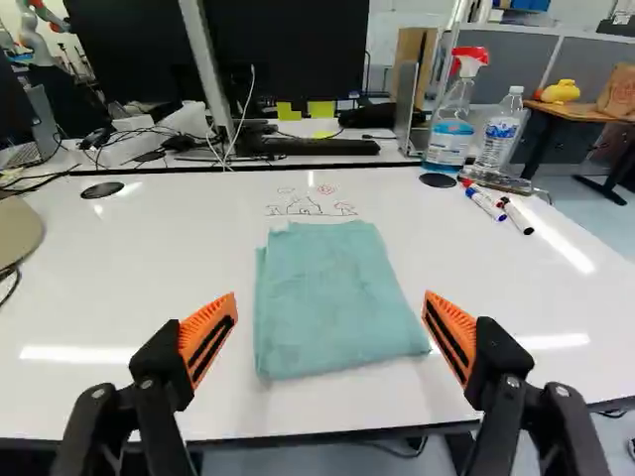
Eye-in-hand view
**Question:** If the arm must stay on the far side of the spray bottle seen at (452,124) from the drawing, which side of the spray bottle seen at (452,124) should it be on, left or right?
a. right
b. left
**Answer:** a

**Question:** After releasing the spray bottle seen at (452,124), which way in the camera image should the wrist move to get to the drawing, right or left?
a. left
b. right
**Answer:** a

